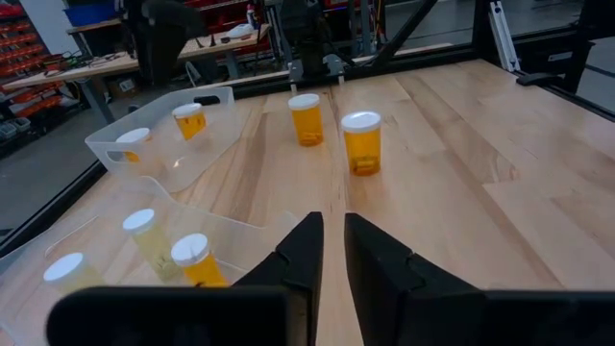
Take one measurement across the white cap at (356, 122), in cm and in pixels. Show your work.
True size ≈ 4.3 cm
Opposite edges: (341, 122), (380, 122)
Size in pixels = 380 - 341 = 39 px
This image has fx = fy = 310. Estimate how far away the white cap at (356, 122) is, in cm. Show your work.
Depth = focal length × true size / size in pixels = 310 × 4.3 / 39 = 34.2 cm
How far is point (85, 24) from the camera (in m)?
3.422
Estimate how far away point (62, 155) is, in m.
3.164
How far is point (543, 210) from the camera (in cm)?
28.4
